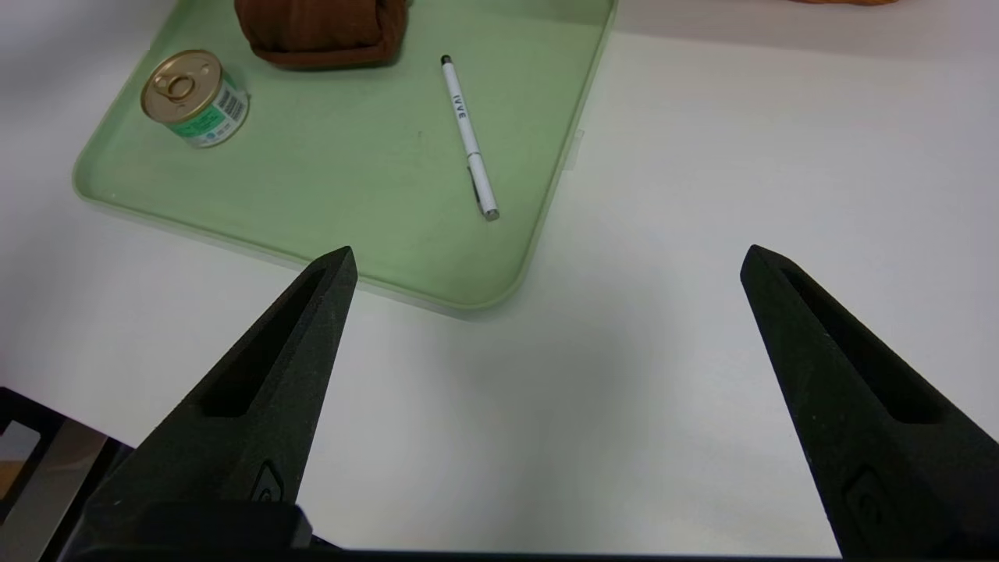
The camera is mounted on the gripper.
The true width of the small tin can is 7 centimetres.
